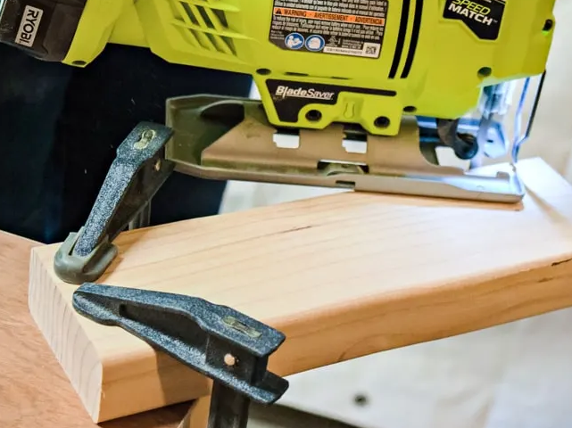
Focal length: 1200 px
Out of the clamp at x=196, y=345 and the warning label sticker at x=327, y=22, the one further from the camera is the warning label sticker.
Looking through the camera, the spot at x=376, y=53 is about 56 centimetres away.
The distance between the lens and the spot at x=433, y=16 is 55 centimetres.
